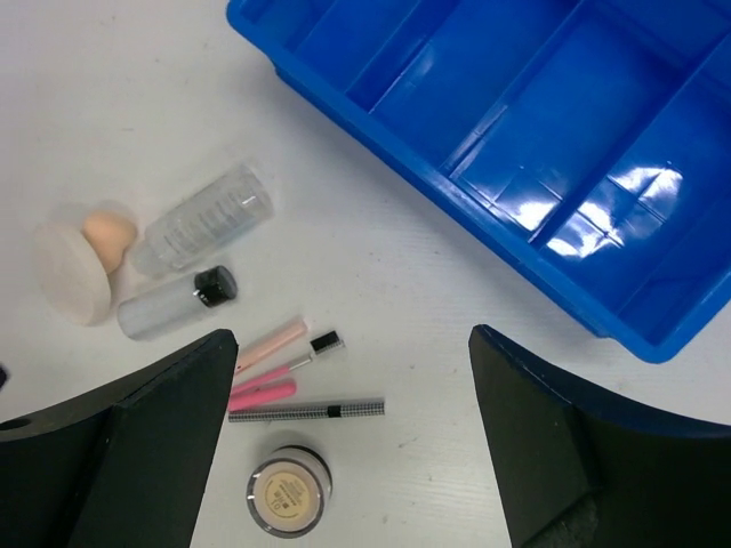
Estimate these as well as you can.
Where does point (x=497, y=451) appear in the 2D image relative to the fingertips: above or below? Below.
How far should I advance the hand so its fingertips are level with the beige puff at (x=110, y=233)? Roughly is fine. Roughly 18 centimetres.
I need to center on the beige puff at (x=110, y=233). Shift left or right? Left.
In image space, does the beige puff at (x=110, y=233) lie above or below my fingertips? Above.
